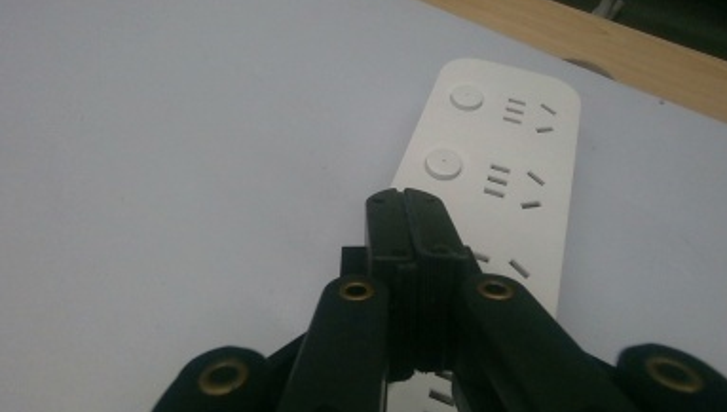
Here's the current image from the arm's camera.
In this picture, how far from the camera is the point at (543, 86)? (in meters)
0.194 m

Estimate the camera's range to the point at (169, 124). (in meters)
0.218 m

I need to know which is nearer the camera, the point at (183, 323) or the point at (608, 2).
the point at (183, 323)

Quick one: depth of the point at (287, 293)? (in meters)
0.168 m

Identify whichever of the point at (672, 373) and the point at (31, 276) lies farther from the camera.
the point at (31, 276)

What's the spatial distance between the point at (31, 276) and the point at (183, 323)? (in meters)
0.071 m

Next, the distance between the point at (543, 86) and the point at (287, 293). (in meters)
0.150 m

